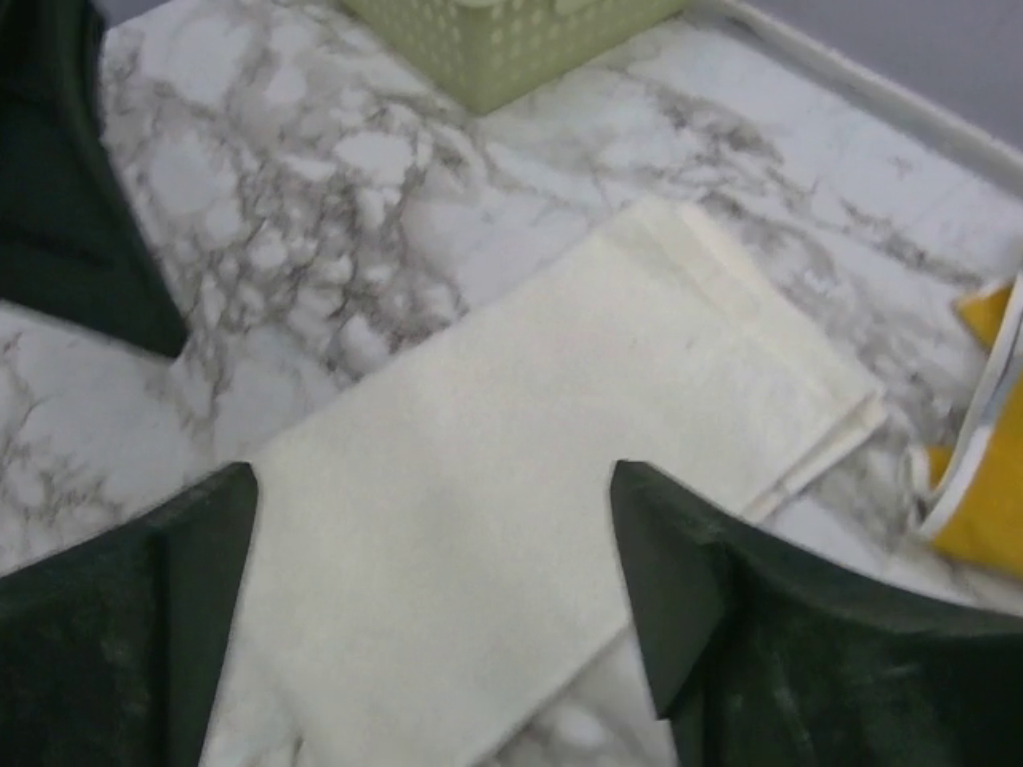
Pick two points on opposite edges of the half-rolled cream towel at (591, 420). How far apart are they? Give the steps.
True size ≈ 30.6 cm
Edge pixels: (278, 684), (761, 278)
Size in the image = √((761 - 278)² + (684 - 278)²) = 631 px
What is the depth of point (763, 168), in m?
0.407
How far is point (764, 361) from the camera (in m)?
0.341
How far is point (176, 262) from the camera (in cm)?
40.5
